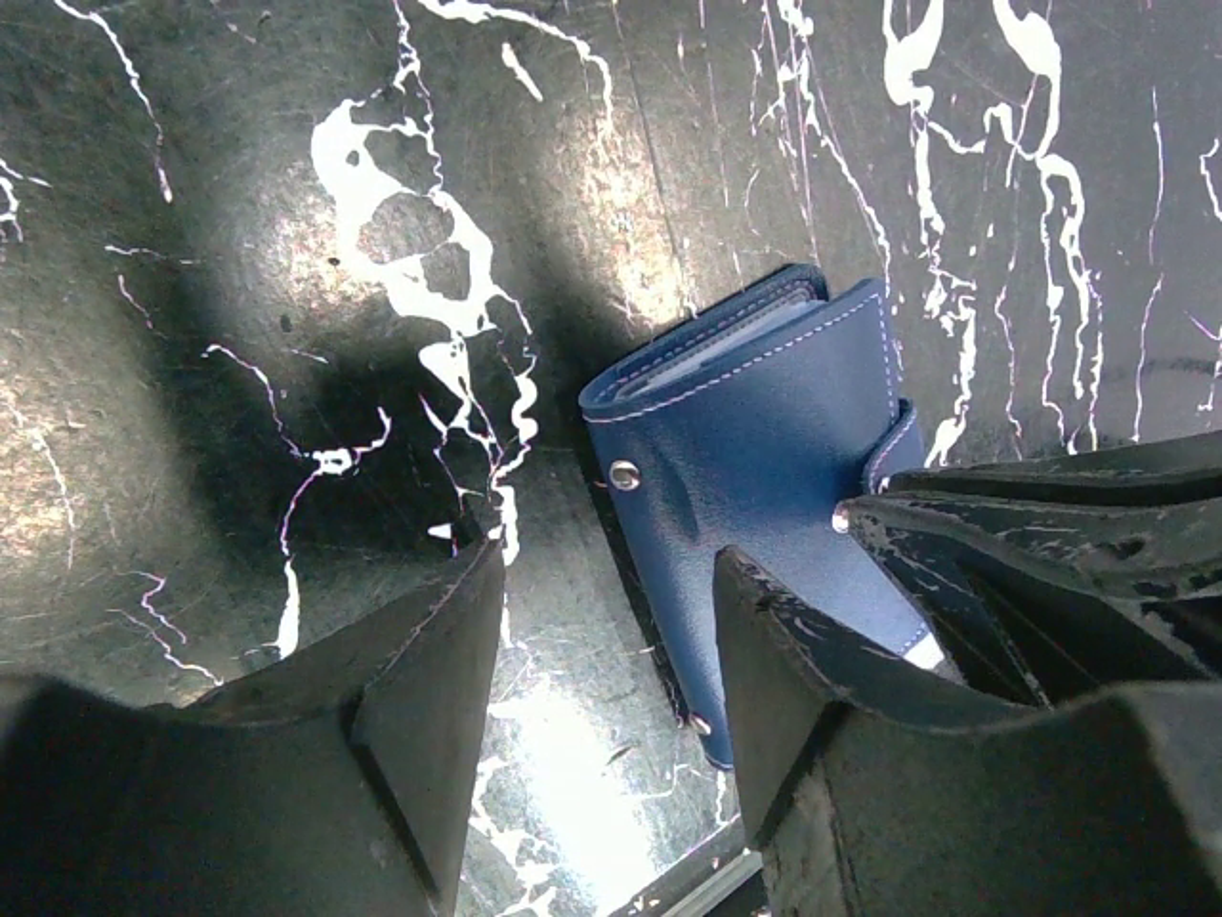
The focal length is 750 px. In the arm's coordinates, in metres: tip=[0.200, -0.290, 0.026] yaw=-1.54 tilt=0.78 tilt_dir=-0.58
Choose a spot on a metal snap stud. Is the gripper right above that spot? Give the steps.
Metal snap stud: pixel (625, 476)
Where the gripper would land: (567, 536)
Error right in the image ≈ 0.008 m
Error up in the image ≈ 0.016 m
Image right, in the arm's axes = (cos(yaw), sin(yaw)) = (cos(-1.54), sin(-1.54)) = (0.031, -1.000)
Image up, in the arm's axes = (-sin(yaw), cos(yaw)) = (1.000, 0.031)
Move = error right · image right + error up · image up = 0.008 · (0.031, -1.000) + 0.016 · (1.000, 0.031) = (0.016, -0.008) m
Goal = tip + move = (0.200, -0.290) + (0.016, -0.008) = (0.216, -0.298) m
Distance to move = √(0.016² + (-0.008)²) = 0.018 m
Lined up (within 0.02 m)? 0.018 < 0.02, so yes
